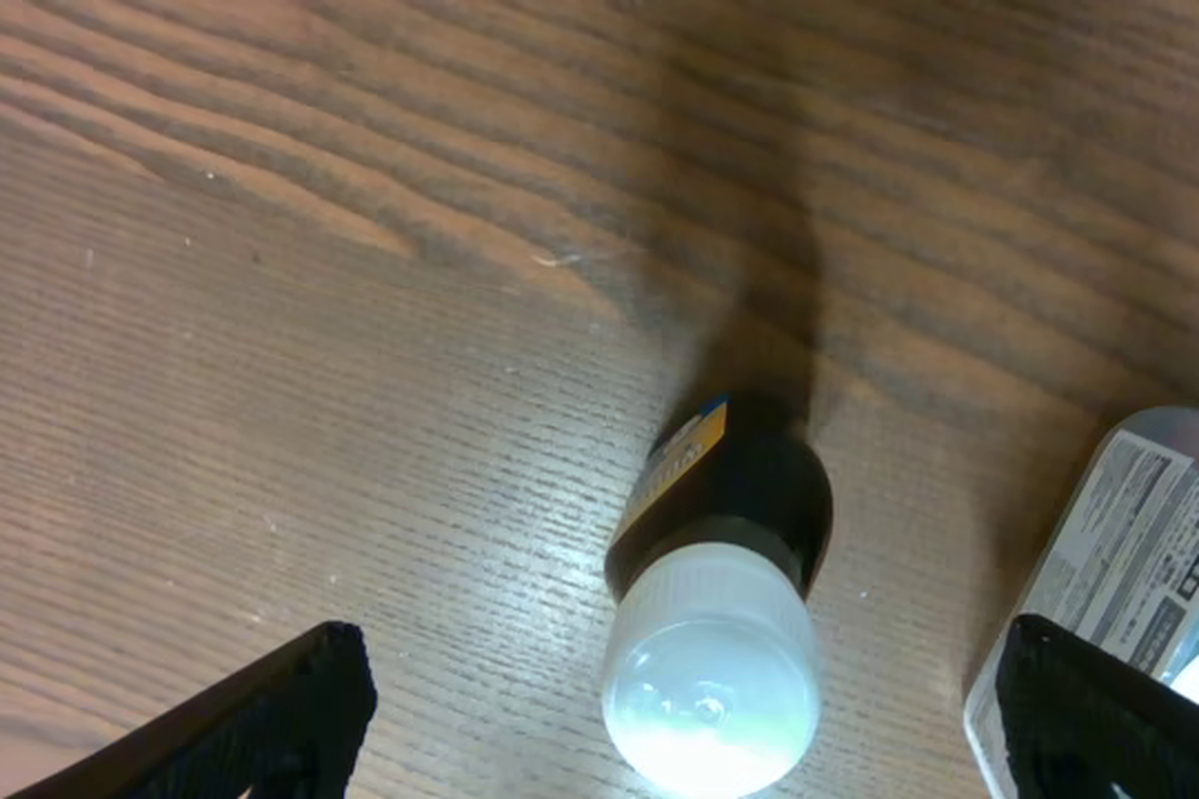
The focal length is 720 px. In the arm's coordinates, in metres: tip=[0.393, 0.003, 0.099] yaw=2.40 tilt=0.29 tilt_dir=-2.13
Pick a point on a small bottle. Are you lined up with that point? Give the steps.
Small bottle: at (722, 531)
Going straight down, the gripper lands at: (659, 655)
Offset right in the picture ≈ 0.008 m
Offset up in the picture ≈ 0.010 m
Picture right, in the arm's axes = (cos(yaw), sin(yaw)) = (cos(2.40), sin(2.40)) = (-0.737, 0.675)
Picture up, in the arm's axes = (-sin(yaw), cos(yaw)) = (-0.675, -0.737)
Move = offset right * picture right + offset up * picture up = 0.008 * (-0.737, 0.675) + 0.010 * (-0.675, -0.737) = (-0.013, -0.002) m
Target = tip + move = (0.393, 0.003) + (-0.013, -0.002) = (0.380, 0.001) m
Length of the move = sqrt((-0.013)^2 + (-0.002)^2) = 0.013 m
Lined up (within 0.02 m)? 0.013 < 0.02, so yes
